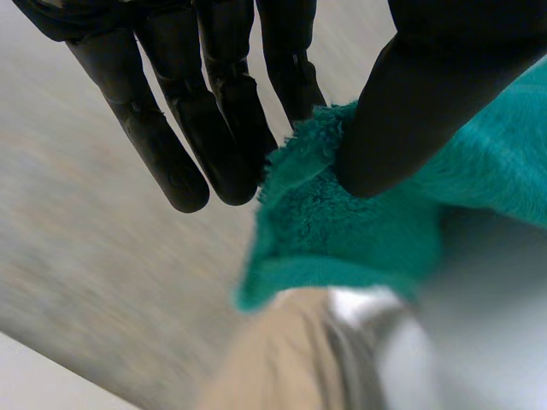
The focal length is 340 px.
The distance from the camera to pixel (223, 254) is 64 cm.
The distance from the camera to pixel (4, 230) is 53 cm.
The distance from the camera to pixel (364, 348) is 34 cm.
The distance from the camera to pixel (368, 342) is 34 cm.
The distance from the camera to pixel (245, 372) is 38 cm.
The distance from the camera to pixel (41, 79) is 54 cm.
